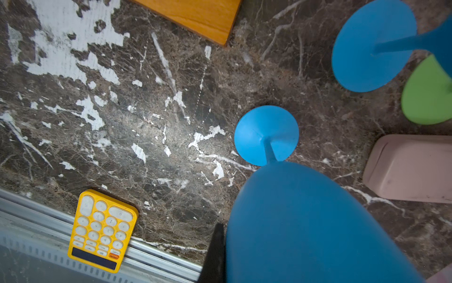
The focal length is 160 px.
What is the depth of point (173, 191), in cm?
22.9
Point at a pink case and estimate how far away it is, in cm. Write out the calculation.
Pixel: (408, 167)
Opposite edges: (407, 200), (408, 134)
Apparent size = √((408 − 407)² + (200 − 134)²) = 66 px
Physical size ≈ 7.2 cm
Depth = focal length × physical size ÷ apparent size = 160 × 7.2 ÷ 66 = 17.5 cm
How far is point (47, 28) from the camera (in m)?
0.164
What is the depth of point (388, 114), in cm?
17.7
